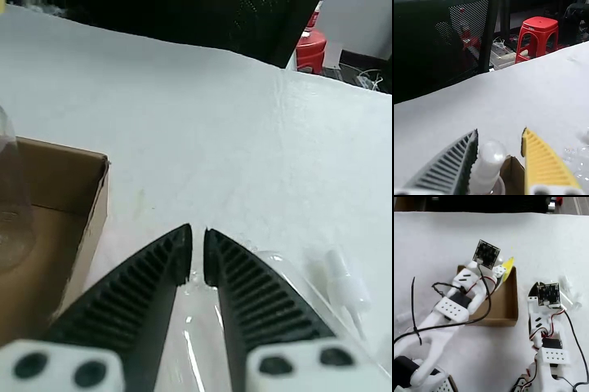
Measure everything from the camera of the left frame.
Checking the surface at x=308, y=290 against the surface at x=302, y=223, the farther from the camera turns out to be the surface at x=302, y=223.
In this photo, of the surface at x=100, y=32 and the surface at x=75, y=80, the more distant one is the surface at x=100, y=32.
From where the picture was taken, the surface at x=261, y=142 is about 0.348 m away.
